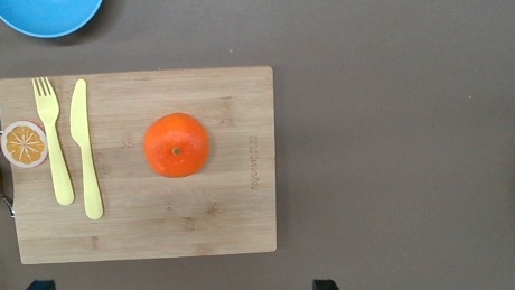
<question>Is it false that the small round bright orange at (x=176, y=140) is bigger than the bamboo cutting board at (x=215, y=211) in real life?</question>
<answer>Yes.</answer>
<question>A tally swapped the sizes of the two items. Which item, the small round bright orange at (x=176, y=140) or the bamboo cutting board at (x=215, y=211), did it record as the large one?</question>
<answer>The small round bright orange.</answer>
